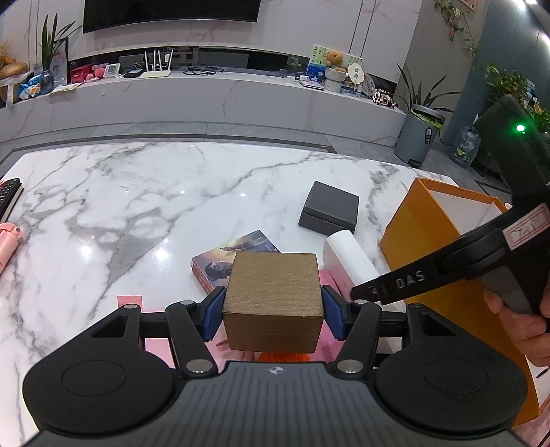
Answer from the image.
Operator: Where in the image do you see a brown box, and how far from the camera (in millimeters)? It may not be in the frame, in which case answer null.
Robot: 273,296, 127 millimetres
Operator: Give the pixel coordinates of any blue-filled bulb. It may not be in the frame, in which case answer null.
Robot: null
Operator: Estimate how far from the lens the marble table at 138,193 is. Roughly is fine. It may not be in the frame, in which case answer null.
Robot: 335 millimetres
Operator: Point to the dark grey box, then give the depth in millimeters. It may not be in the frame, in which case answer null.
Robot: 329,209, 328 millimetres
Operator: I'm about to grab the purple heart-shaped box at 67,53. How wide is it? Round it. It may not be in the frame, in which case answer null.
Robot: null
